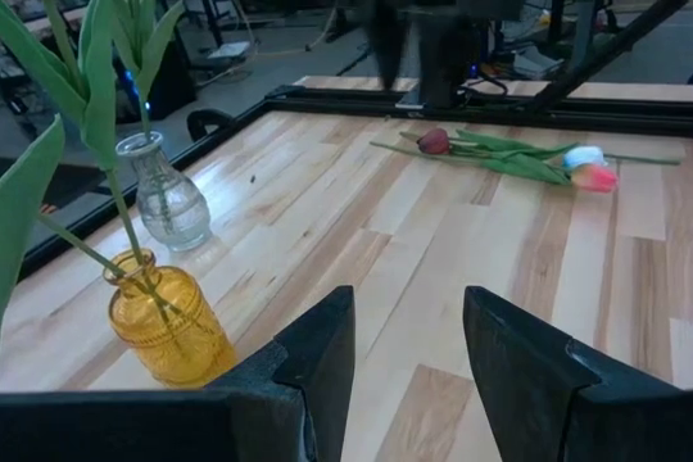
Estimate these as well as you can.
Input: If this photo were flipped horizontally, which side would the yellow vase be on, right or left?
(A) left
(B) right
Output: (B)
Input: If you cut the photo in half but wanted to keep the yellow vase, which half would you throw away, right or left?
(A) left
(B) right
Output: (B)
